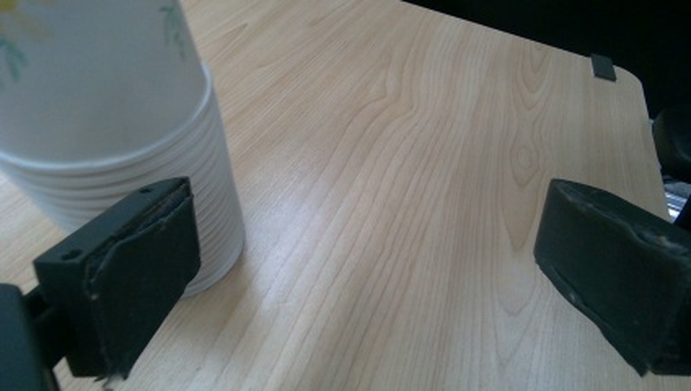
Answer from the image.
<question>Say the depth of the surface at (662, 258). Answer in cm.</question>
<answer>The surface at (662, 258) sits about 6.1 cm away.</answer>
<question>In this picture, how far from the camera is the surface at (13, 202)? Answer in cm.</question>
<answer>Depth: 19.9 cm.</answer>
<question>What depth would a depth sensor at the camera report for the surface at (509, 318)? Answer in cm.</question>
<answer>Close to 18.8 cm.</answer>
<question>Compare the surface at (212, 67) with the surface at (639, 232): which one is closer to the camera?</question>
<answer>Closer: the surface at (639, 232)</answer>
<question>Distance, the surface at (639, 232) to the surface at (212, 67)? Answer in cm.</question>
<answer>Roughly 30.5 cm in a straight line.</answer>
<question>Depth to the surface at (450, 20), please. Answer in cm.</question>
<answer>The camera is 40.4 cm from the surface at (450, 20).</answer>
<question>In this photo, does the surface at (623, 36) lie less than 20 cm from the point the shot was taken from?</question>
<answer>nope</answer>
